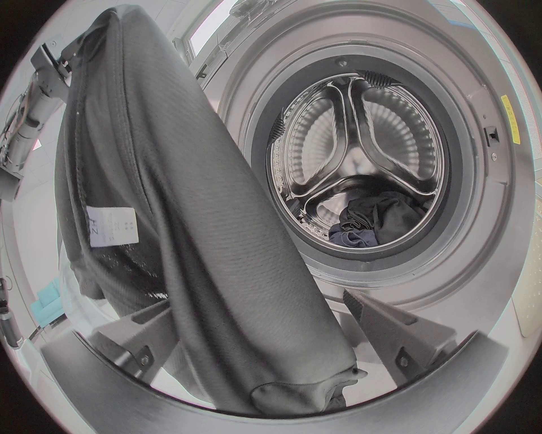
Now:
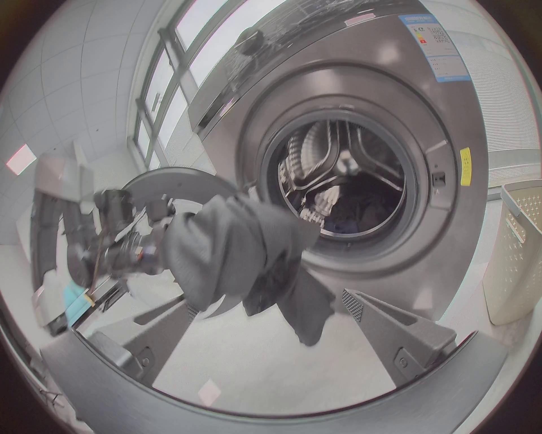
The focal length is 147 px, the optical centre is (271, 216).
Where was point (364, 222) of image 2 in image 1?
[387, 230]
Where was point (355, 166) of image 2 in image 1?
[366, 164]
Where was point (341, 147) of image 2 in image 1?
[349, 144]
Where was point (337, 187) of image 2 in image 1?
[344, 194]
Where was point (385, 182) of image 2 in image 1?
[404, 185]
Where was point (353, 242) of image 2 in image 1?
[376, 257]
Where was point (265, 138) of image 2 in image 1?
[250, 100]
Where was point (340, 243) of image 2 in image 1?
[354, 261]
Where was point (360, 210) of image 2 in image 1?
[379, 215]
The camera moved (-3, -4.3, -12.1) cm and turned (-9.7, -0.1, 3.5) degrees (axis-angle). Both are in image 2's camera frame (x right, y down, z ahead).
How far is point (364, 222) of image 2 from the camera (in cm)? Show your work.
Match in image 1: (387, 230)
Lens distortion: too large to triangulate
Depth ≈ 35.5 cm
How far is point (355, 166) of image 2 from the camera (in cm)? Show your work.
Match in image 1: (366, 164)
Lens distortion: too large to triangulate
Depth ≈ 43.3 cm
